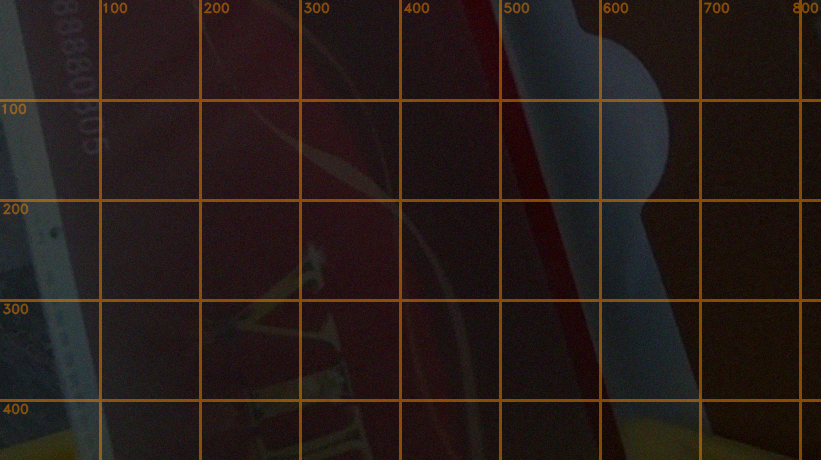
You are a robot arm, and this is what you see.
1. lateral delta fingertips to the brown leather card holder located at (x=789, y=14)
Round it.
right: 4 cm
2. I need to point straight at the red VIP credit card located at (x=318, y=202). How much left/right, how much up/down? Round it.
left: 1 cm / up: 4 cm
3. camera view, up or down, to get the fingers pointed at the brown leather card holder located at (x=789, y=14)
up
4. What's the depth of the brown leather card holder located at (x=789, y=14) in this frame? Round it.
8 cm
